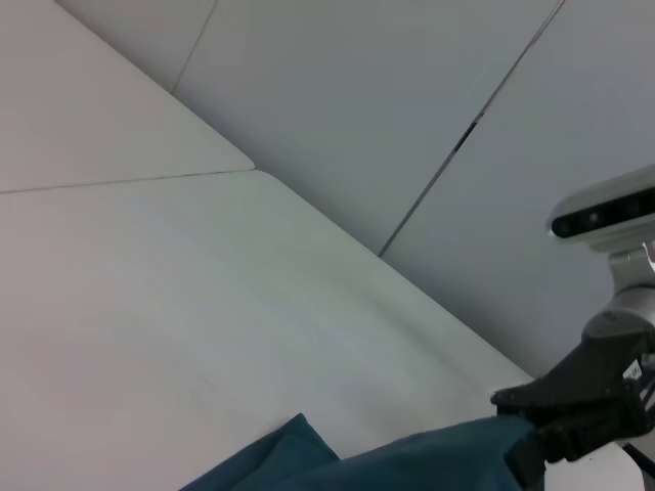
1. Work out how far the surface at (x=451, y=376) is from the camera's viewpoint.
Approximately 633 millimeters.
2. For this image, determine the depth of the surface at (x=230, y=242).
Approximately 613 millimeters.
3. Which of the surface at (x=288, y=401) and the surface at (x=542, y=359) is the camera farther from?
The surface at (x=542, y=359).
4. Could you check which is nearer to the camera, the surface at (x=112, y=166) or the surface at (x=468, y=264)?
The surface at (x=112, y=166).
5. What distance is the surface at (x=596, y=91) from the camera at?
Approximately 697 millimeters.
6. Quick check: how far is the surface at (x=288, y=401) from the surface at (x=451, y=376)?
Approximately 240 millimeters.
